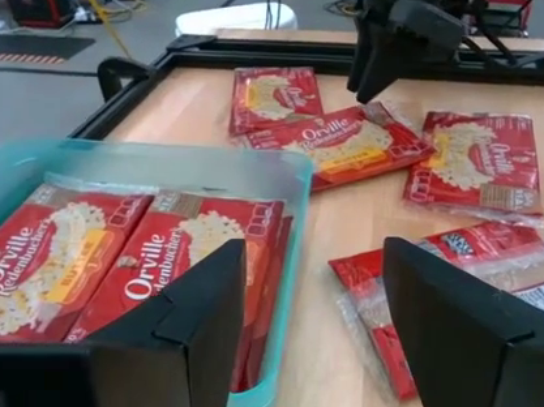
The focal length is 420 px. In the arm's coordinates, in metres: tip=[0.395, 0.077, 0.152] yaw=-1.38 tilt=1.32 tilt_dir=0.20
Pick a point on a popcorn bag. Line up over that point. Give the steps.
Popcorn bag: pixel (11, 298)
Going straight down, the gripper lands: below the image
Offset right in the image ≈ -0.187 m
Offset up in the image ≈ 0.103 m
Image right, in the arm's axes = (cos(yaw), sin(yaw)) = (cos(-1.38), sin(-1.38)) = (0.190, -0.982)
Image up, in the arm's axes = (-sin(yaw), cos(yaw)) = (0.982, 0.190)
Move = offset right × image right + offset up × image up = -0.187 × (0.190, -0.982) + 0.103 × (0.982, 0.190) = (0.066, 0.203) m
New position = tip + move = (0.395, 0.077) + (0.066, 0.203) = (0.461, 0.280) m
Distance to move = √(0.066² + 0.203²) = 0.213 m
Lined up to begin with (within 0.02 m)? 0.213 ≥ 0.02, so no
